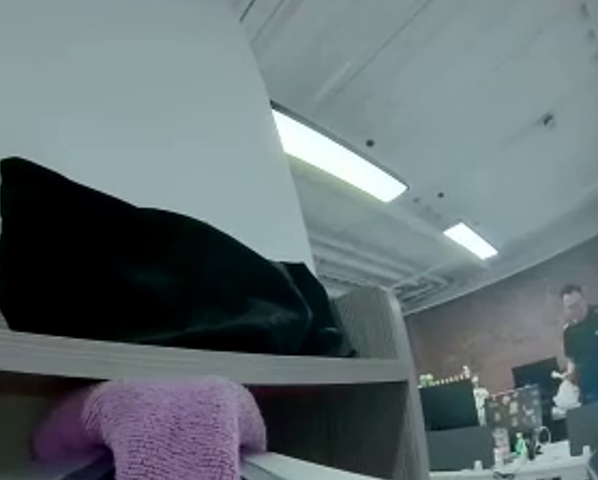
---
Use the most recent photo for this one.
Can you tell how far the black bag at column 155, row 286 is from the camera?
about 0.5 feet
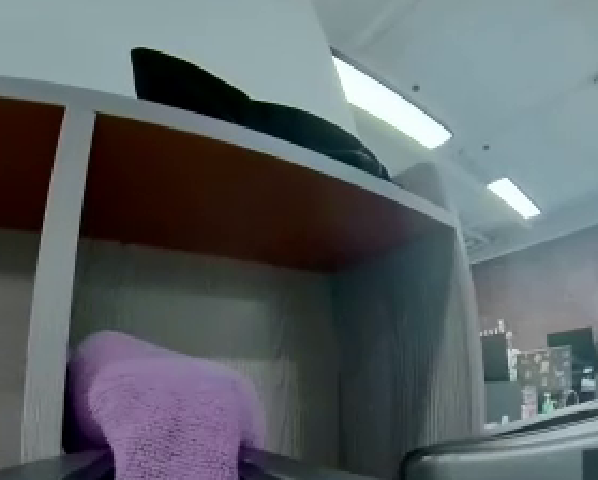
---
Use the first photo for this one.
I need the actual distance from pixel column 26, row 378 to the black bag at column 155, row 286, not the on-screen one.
about 0.3 feet
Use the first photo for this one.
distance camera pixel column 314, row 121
about 7.1 feet
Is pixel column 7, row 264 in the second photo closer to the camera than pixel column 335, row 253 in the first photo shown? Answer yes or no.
yes
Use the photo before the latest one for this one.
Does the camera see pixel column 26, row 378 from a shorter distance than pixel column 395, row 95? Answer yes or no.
yes
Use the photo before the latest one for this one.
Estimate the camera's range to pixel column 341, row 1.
about 5.0 feet
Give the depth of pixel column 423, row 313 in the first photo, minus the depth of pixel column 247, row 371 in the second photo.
16.6 feet
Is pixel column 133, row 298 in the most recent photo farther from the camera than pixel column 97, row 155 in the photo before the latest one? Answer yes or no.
no
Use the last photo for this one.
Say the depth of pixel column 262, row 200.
about 0.6 feet
